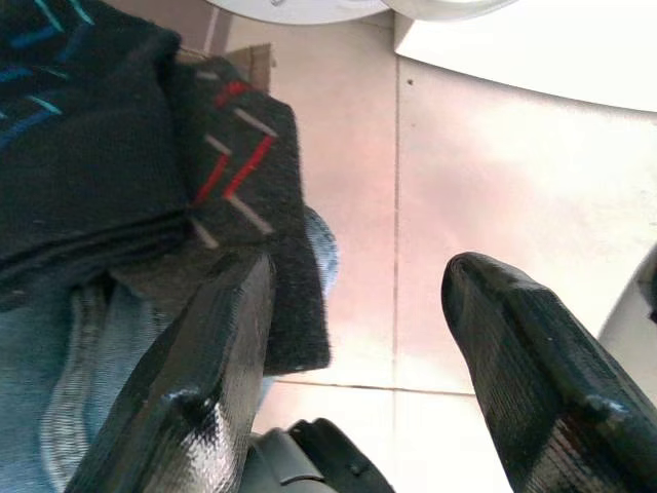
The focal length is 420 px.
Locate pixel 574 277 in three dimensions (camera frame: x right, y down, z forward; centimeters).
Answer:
(33.5, 4.7, 58.1)

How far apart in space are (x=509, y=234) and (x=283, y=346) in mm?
550

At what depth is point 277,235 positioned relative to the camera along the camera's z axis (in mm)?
119

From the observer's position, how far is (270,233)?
119mm

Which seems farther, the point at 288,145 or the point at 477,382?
the point at 288,145

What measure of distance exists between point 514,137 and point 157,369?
68.1cm

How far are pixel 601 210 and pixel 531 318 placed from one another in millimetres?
675

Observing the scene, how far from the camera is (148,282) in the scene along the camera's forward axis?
0.125 m

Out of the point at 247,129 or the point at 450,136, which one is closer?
the point at 247,129

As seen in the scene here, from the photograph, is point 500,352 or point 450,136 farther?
point 450,136

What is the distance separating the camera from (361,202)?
57.5cm

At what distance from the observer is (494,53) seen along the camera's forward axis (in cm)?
60.3

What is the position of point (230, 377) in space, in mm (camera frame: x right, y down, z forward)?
(-16, 20, 64)

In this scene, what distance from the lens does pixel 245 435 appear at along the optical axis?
75 millimetres

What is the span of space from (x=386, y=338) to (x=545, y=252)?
0.262 meters

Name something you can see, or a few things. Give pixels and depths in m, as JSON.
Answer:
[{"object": "dark patterned cloth", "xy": [241, 205], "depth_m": 0.125}]

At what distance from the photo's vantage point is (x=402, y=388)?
508 millimetres

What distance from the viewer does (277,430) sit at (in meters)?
0.197
